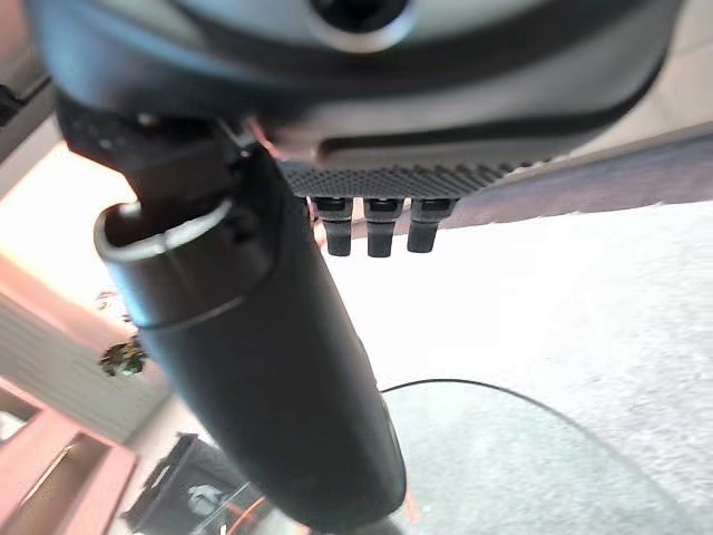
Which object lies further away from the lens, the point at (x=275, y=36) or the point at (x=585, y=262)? The point at (x=585, y=262)
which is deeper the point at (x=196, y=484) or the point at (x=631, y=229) The point at (x=196, y=484)
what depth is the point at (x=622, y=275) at 64.9 centimetres
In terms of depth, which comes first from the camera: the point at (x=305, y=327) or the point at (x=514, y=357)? The point at (x=305, y=327)
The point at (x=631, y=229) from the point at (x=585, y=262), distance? 10.5 centimetres
